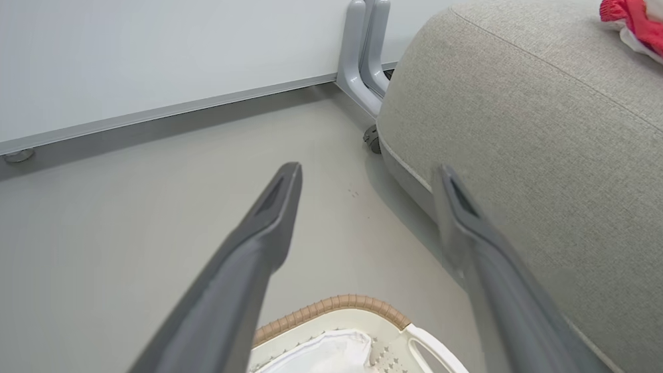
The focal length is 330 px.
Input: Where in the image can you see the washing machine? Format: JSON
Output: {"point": null}
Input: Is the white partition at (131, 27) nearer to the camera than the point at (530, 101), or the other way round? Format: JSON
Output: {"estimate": "point at (530, 101)"}
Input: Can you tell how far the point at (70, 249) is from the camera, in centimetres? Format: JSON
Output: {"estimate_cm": 44.1}
